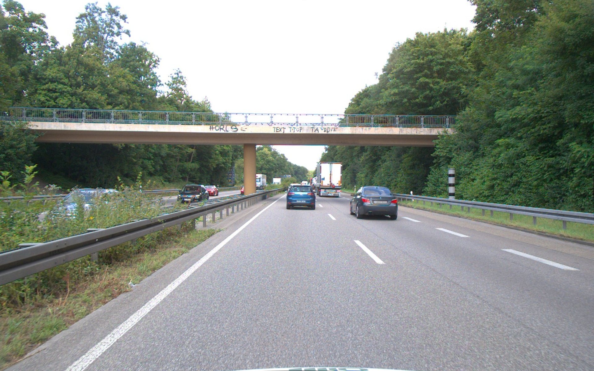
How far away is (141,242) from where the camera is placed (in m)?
10.3

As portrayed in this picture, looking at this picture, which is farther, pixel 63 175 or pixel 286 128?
pixel 63 175

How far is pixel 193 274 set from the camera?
8.26 m

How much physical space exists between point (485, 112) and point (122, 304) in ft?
98.0

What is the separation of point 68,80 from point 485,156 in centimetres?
3732

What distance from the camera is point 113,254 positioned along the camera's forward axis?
8.81m

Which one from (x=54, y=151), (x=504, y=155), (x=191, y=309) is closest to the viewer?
(x=191, y=309)

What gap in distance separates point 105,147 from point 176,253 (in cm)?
4262

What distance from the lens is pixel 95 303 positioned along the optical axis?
242 inches

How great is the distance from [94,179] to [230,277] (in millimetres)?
45072

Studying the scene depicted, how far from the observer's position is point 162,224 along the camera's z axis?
10812 millimetres

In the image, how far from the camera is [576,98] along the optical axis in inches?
769

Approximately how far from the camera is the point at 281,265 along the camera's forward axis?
9.36 metres

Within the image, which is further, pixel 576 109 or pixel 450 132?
pixel 450 132

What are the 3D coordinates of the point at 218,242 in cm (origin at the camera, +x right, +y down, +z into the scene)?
(-211, 145, 1270)

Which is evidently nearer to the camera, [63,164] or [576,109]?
[576,109]

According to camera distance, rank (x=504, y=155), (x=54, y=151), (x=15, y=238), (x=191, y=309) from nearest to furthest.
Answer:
(x=191, y=309) < (x=15, y=238) < (x=504, y=155) < (x=54, y=151)

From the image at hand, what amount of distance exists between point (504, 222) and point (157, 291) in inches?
662

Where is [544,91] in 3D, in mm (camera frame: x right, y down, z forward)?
(11882, -4269, 24488)

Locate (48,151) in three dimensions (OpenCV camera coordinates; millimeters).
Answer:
(-25220, -2977, 49631)

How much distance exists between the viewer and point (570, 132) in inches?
822

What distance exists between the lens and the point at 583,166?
64.6 feet

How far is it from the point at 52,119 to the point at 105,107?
4797 mm
